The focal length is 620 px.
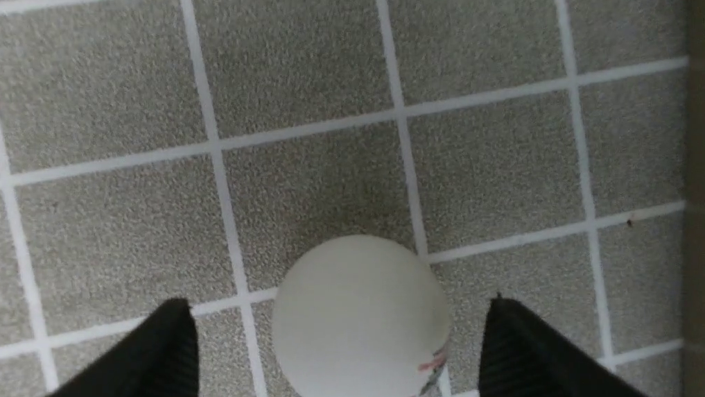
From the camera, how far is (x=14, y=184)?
14.6 cm

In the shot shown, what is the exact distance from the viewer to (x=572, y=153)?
178 millimetres

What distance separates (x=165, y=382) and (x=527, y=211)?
11.4 cm

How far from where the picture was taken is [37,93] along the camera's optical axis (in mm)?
146

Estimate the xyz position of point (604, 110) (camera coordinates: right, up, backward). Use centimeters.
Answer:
(7.1, 2.5, -18.0)

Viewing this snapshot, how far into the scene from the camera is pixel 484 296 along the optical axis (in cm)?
17.6

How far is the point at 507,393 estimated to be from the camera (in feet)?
0.346

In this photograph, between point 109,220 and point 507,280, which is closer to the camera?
point 109,220

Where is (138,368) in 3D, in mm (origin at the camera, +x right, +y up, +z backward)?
(-30, -24, -87)

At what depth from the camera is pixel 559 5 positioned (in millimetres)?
174

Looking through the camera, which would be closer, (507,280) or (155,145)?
(155,145)

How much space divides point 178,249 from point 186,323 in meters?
0.053

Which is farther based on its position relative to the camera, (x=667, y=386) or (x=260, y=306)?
(x=667, y=386)

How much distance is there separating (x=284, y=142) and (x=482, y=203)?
57 mm

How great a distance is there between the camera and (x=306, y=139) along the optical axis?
0.161m

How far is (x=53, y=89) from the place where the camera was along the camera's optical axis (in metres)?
0.147

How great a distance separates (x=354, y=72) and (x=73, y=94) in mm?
70
